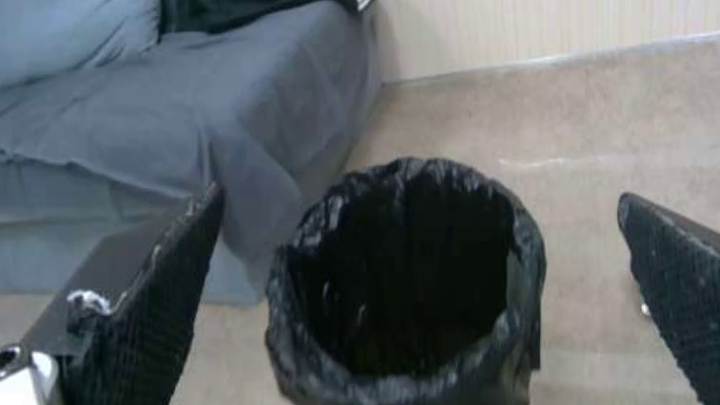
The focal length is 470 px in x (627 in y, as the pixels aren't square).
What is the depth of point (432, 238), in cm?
52.9
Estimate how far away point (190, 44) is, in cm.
113.0
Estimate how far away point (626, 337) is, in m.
0.617
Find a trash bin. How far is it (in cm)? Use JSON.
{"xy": [402, 337], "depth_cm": 57.9}
